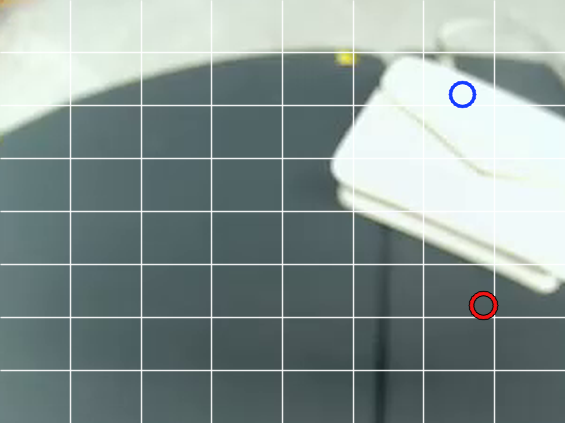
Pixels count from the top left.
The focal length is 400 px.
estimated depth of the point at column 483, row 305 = 0.28 m
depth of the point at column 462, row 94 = 0.28 m
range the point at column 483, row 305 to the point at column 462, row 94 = 0.17 m
